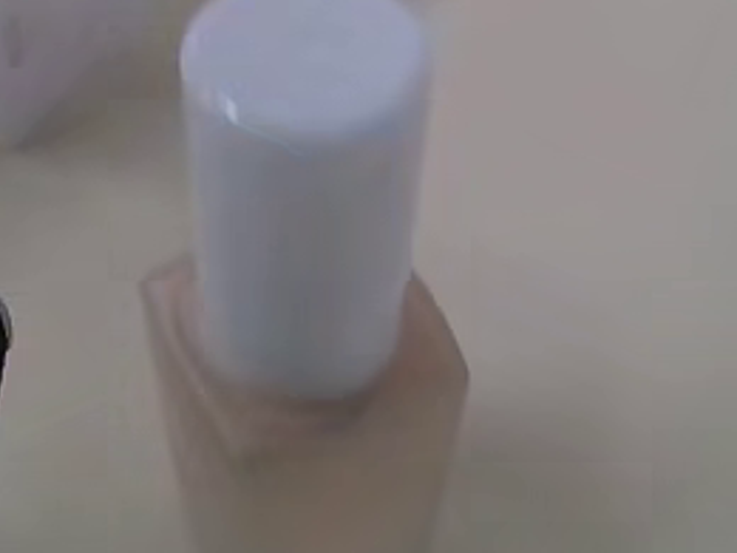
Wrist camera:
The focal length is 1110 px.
Is the beige bottle at pixel (304, 353) less than 7.8 centimetres from the camera? Return a boolean.
False
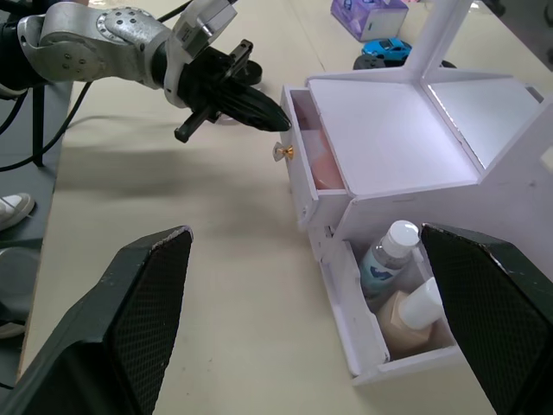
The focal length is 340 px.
Is point (519, 181) less than 70 centimetres from the camera? Return a boolean.
True
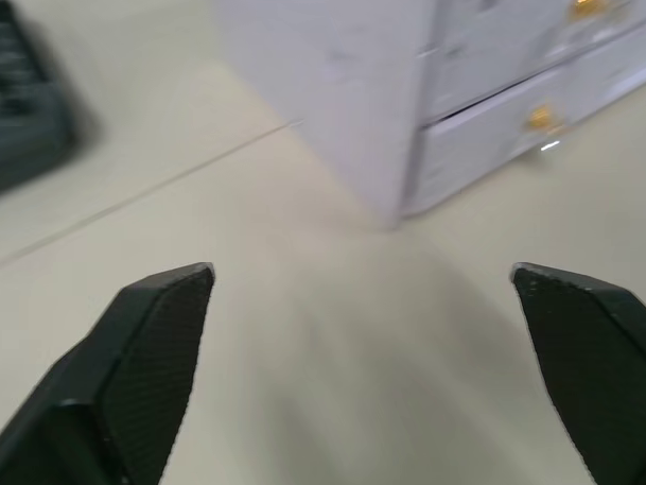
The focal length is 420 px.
Is the organizer at pixel (411, 86) less than 7.9 centimetres from the camera? Return a boolean.
False
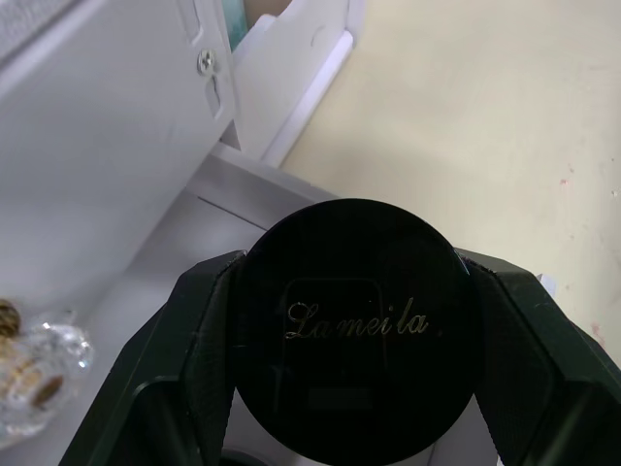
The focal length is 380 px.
Is point (335, 149) less than 10 centimetres from the camera? Return a boolean.
False
